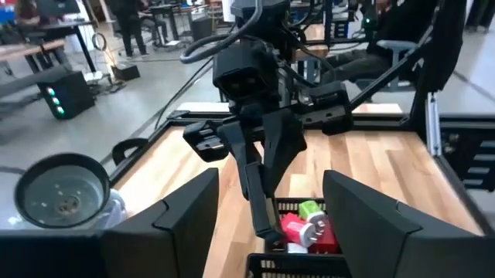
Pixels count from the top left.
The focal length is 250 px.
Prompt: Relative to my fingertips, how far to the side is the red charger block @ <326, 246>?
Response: 11.0 cm to the right

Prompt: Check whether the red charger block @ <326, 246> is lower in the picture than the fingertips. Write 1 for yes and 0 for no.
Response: 1

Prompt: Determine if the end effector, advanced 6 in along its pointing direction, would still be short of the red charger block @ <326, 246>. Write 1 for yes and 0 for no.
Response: 1

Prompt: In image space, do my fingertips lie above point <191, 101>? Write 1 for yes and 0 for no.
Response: 0

